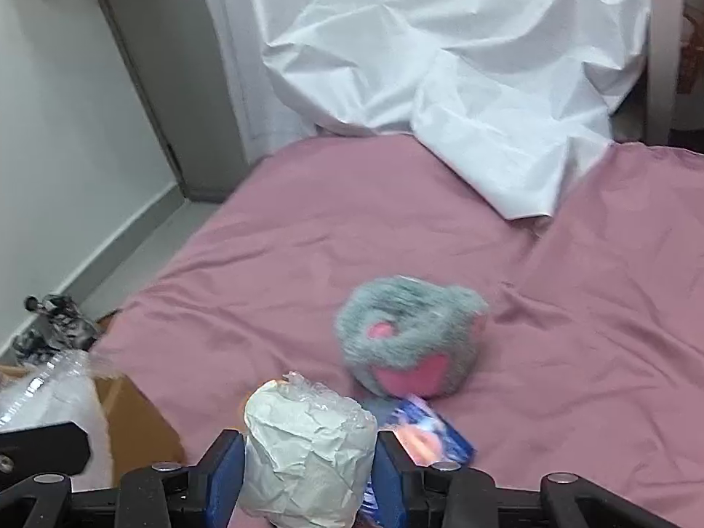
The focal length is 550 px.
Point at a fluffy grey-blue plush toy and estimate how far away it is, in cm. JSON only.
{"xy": [408, 336], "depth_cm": 31.7}
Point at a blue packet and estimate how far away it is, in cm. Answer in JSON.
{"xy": [424, 431], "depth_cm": 29.5}
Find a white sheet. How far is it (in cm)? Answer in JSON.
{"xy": [364, 8], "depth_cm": 69.4}
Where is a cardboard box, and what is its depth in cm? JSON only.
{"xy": [141, 435], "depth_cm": 32.1}
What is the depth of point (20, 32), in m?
1.139
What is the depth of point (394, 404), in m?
0.342
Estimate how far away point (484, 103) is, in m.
0.606
